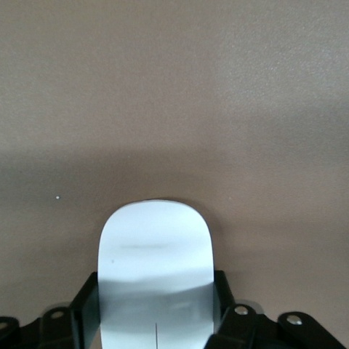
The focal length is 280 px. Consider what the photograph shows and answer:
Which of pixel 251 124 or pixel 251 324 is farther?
pixel 251 124

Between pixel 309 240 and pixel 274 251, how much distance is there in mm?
20

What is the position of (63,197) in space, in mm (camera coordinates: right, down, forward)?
(-58, 12, 147)

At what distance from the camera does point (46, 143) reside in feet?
0.47

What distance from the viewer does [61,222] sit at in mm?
149

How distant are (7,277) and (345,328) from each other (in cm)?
19.6

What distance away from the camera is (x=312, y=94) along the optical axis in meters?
0.14

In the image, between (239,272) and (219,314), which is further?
(239,272)

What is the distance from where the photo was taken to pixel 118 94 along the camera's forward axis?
0.14 meters

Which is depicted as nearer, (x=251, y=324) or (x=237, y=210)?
(x=251, y=324)

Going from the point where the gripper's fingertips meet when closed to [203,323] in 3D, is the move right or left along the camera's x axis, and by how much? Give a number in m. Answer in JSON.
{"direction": "right", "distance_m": 0.024}

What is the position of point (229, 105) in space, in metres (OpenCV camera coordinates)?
(0.028, -0.034, 0.140)

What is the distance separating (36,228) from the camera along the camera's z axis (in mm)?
149

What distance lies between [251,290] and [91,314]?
87mm

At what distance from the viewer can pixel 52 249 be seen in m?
0.15

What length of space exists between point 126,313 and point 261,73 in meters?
0.14

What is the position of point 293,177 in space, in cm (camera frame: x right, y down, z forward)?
(6.3, 0.2, 14.7)

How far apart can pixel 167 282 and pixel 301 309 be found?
83 mm

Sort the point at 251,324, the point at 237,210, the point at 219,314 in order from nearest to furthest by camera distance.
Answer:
the point at 251,324, the point at 219,314, the point at 237,210

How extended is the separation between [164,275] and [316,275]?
0.09 metres

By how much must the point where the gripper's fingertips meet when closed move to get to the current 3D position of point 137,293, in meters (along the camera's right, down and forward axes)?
(-0.009, -0.005, -0.024)

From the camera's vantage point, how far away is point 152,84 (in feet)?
0.45

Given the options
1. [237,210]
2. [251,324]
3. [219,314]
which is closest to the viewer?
[251,324]

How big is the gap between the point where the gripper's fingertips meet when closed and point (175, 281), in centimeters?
2.7

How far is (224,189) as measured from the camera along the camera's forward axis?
5.81 inches

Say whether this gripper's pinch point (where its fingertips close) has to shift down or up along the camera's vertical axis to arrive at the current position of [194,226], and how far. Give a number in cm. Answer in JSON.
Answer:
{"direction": "up", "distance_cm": 3.8}

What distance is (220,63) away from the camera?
0.14m
